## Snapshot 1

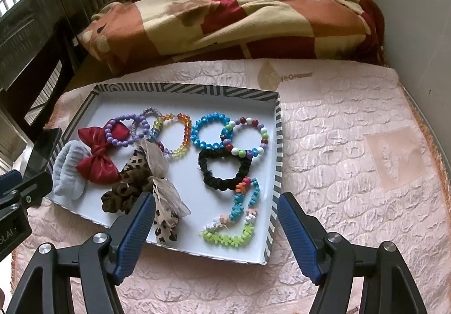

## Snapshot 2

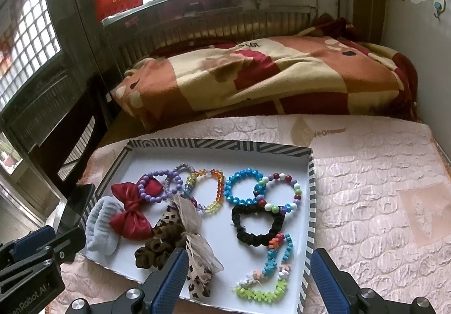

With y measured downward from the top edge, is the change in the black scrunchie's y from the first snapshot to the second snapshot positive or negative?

positive

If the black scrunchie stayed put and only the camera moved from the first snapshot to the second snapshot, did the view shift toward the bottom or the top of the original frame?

the top

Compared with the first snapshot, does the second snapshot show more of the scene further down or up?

up

